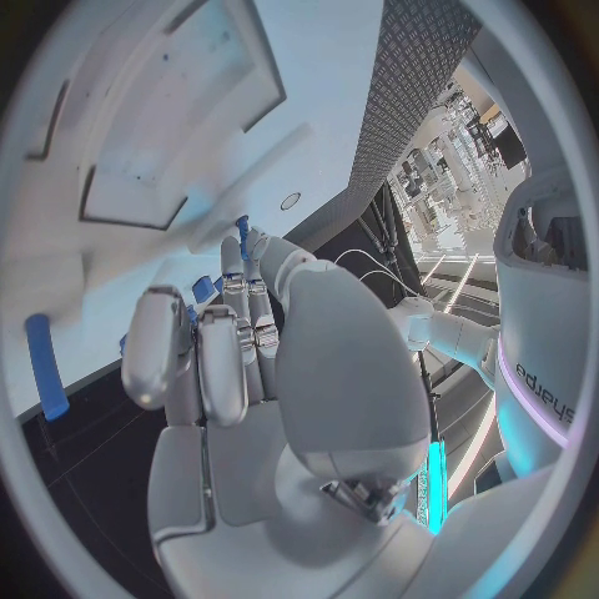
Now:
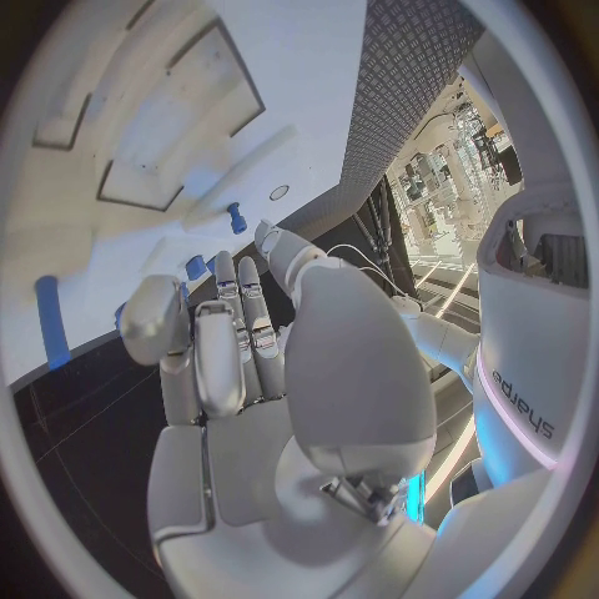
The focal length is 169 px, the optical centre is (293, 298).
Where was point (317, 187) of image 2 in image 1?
[326, 193]
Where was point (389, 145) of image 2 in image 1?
[397, 143]
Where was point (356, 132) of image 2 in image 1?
[366, 131]
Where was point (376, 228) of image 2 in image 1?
[381, 230]
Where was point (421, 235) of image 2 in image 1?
[423, 231]
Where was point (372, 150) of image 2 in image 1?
[380, 149]
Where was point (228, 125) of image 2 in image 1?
[242, 118]
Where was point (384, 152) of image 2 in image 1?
[391, 151]
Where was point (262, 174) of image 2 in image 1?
[274, 181]
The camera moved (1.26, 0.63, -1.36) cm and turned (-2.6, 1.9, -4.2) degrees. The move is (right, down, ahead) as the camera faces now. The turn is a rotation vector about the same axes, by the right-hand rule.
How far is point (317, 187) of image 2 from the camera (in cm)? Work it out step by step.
Match in image 1: (326, 193)
Lens distortion: too large to triangulate
Estimated depth ≈ 22.0 cm
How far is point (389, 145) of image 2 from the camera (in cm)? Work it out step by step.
Match in image 1: (397, 143)
Lens distortion: too large to triangulate
Estimated depth ≈ 18.1 cm
